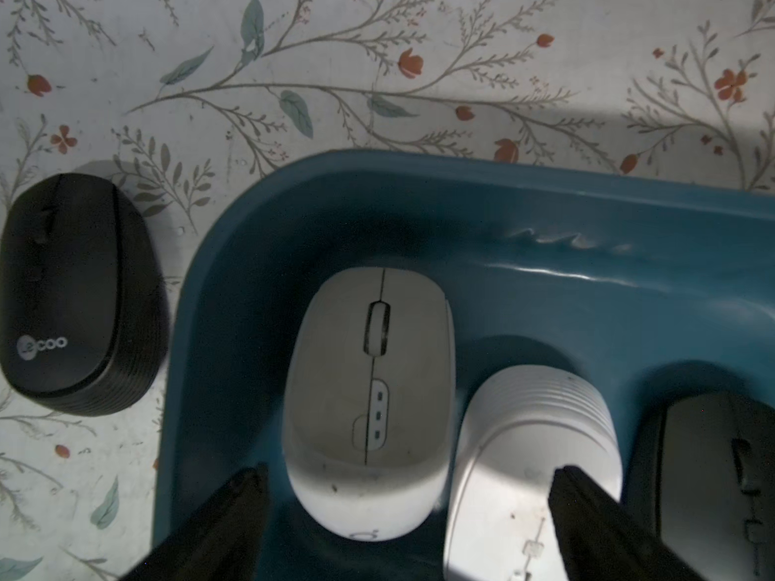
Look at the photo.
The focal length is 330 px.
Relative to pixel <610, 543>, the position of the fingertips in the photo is higher.
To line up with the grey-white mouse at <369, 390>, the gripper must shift left.
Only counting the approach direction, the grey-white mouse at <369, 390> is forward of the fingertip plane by 1 in.
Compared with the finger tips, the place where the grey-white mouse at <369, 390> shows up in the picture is higher.
